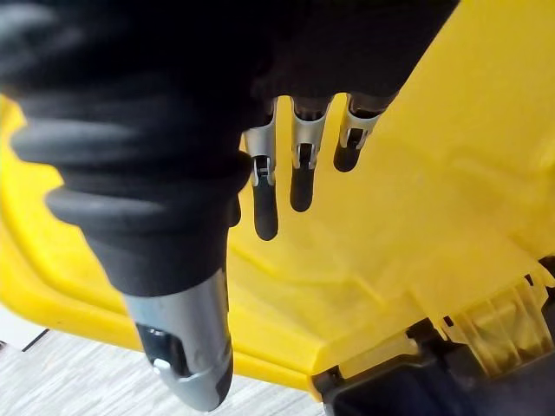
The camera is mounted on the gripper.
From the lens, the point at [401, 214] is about 21.9 cm away.
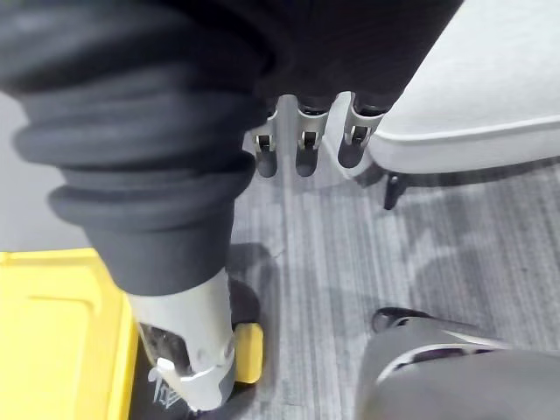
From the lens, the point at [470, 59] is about 23.8 cm away.
